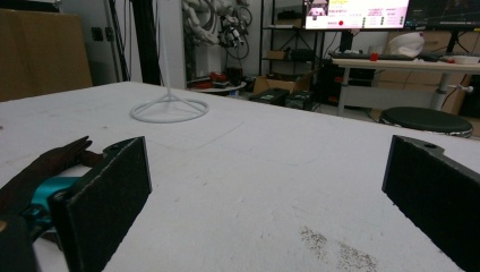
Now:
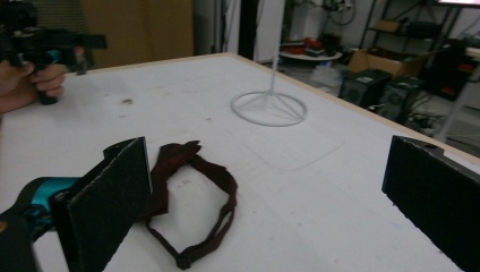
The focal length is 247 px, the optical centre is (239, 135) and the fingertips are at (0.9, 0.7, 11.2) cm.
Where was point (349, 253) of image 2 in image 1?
[254, 192]
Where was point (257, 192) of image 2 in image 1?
[160, 170]
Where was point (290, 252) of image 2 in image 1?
[197, 205]
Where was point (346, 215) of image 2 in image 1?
[250, 168]
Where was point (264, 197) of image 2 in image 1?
[167, 172]
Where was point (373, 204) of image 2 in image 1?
[272, 156]
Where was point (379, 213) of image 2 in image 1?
[278, 160]
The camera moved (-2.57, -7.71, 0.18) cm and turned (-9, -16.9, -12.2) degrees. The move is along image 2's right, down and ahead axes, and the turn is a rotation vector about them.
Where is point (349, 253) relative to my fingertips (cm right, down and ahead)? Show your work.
Same point in image 1: (254, 192)
Lens distortion: small
Without the rotation = (254, 192) rotated by (9, 16.9, 12.2) degrees = (320, 164)
Shift in y = 164 - 253 = -89 px
Pixels from centre = 164 - 135 = 29 px
Depth = (focal length × move down - pixels from centre × move ahead) / shift = (247 × (-7.71) - 29 × 0.18) / (-89) = (-1904.37 - 5.22) / (-89) = -1909.59 / (-89) = 21.5 cm
Right of the camera = (x - centre x) × depth / focal length = (349 - 239) × 21.5 / 247 = 9.6 cm
Down from the camera = (y - centre y) × depth / focal length = (253 - 135) × 21.5 / 247 = 10.3 cm
From the fingertips = (right, down, depth) - fingertips = (9.6, 10.3, 21.5) - (0.9, 0.7, 11.2) = (8.7, 9.6, 10.3) cm
If I closed now, would that point be between the fingertips? no
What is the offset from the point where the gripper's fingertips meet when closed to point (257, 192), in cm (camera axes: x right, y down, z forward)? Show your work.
Same point in image 1: (160, 170)
Lens distortion: small
Without the rotation = (160, 170) rotated by (9, 16.9, 12.2) degrees = (234, 121)
Shift in y = 121 - 192 = -71 px
Pixels from centre = 121 - 135 = -14 px
Depth = (focal length × move down - pixels from centre × move ahead) / shift = (247 × (-7.71) - (-14) × 0.18) / (-71) = (-1904.37 - (-2.52)) / (-71) = -1901.85 / (-71) = 26.8 cm
Right of the camera = (x - centre x) × depth / focal length = (257 - 239) × 26.8 / 247 = 2.0 cm
Down from the camera = (y - centre y) × depth / focal length = (192 - 135) × 26.8 / 247 = 6.2 cm
From the fingertips = (right, down, depth) - fingertips = (2.0, 6.2, 26.8) - (0.9, 0.7, 11.2) = (1.1, 5.5, 15.6) cm
If I closed now, would that point be between the fingertips? no
